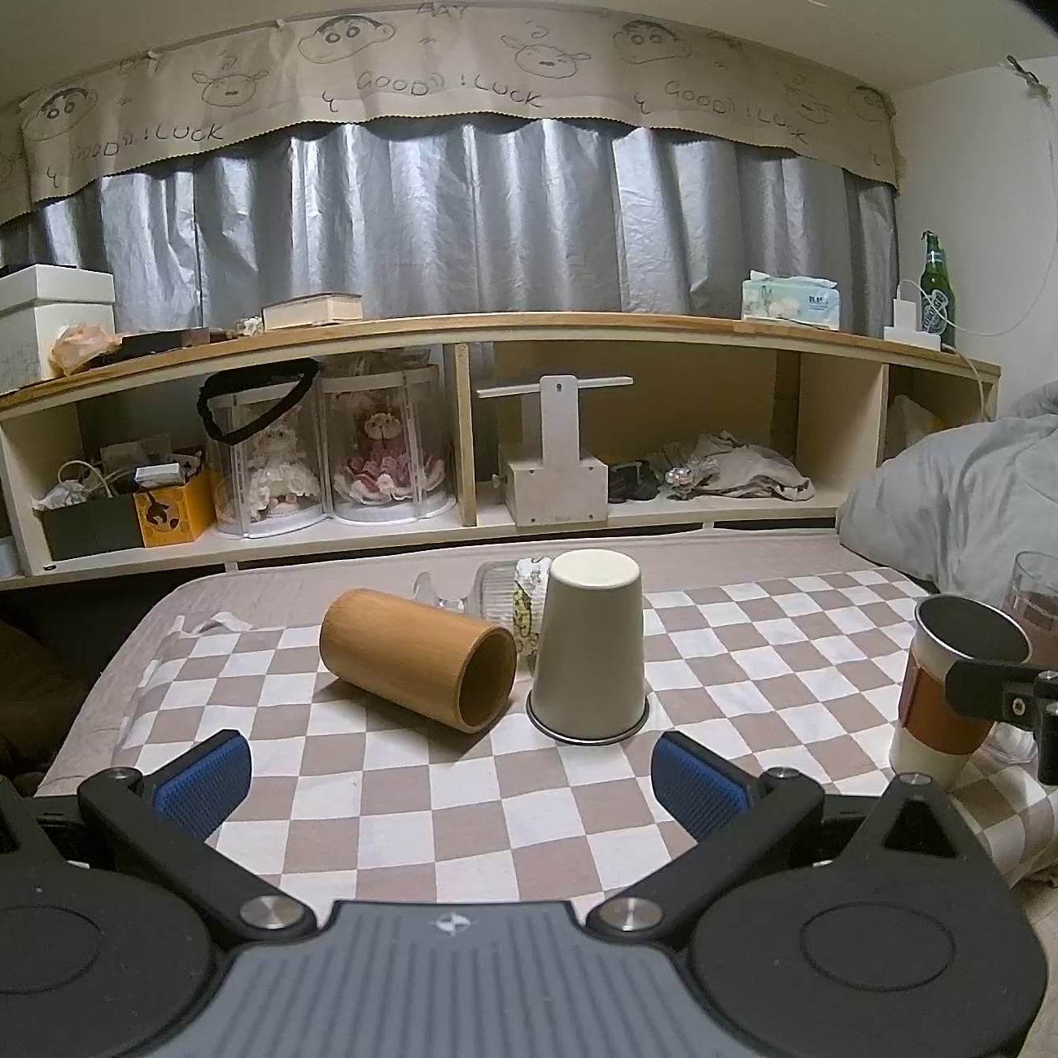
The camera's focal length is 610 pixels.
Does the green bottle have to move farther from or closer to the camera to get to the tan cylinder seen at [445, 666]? closer
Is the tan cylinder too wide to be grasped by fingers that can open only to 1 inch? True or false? true
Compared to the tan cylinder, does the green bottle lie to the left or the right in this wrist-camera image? right
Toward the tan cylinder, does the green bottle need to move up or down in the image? down
